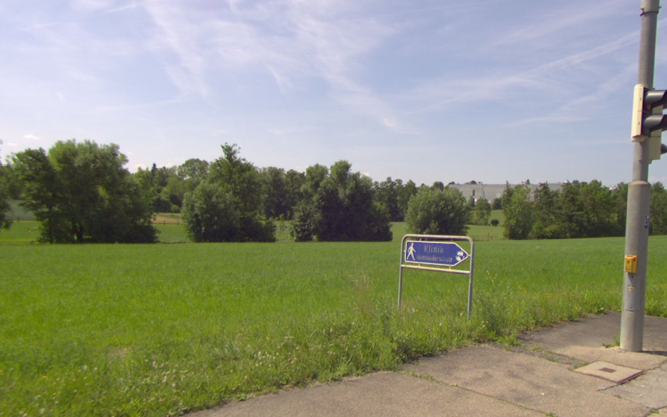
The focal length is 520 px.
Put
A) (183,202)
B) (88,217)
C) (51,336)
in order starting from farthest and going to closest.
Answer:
(183,202) → (88,217) → (51,336)

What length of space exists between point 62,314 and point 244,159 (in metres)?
67.7

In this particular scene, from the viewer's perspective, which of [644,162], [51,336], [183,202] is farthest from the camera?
[183,202]

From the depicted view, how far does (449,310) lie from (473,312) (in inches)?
22.7

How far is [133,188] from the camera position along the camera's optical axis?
65.3 metres

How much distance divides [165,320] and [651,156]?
743cm

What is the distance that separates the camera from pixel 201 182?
72384mm

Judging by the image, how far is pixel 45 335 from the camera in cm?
785

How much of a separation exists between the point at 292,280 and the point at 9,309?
691 cm

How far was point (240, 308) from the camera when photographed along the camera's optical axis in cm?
1054

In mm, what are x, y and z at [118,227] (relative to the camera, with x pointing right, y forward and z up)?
(-26130, 63905, -2267)

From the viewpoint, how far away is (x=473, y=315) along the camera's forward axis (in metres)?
7.01

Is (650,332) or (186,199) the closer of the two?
(650,332)

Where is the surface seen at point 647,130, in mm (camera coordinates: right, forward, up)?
(3638, 5996, 868)

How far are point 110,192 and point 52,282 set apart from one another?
179 ft

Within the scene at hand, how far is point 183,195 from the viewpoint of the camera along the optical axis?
240 ft

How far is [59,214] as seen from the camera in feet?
199

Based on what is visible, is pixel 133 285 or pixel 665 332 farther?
pixel 133 285

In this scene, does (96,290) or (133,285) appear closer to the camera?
(96,290)

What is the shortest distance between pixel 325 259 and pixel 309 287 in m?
14.1

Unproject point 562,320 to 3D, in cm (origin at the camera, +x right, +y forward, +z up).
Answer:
(354, 787, -166)

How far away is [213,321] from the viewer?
28.4 feet

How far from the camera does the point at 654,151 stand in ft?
20.9
